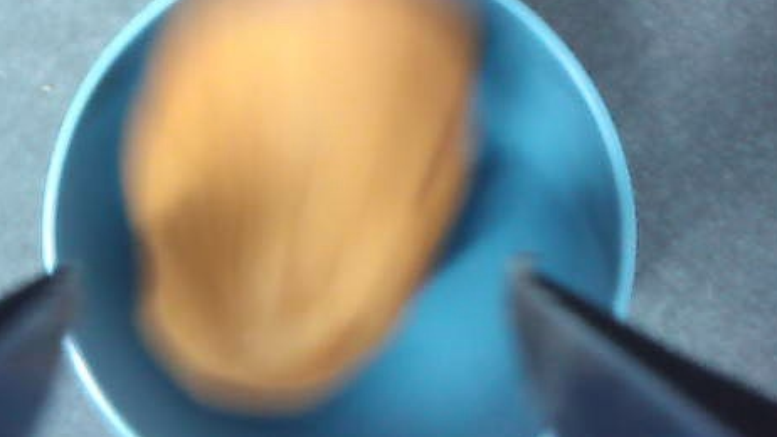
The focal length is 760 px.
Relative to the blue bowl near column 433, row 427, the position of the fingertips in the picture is higher.
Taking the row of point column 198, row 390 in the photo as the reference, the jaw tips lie above it.
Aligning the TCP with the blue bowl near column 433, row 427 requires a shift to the right.
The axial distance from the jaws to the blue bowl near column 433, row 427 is 0.018 m.
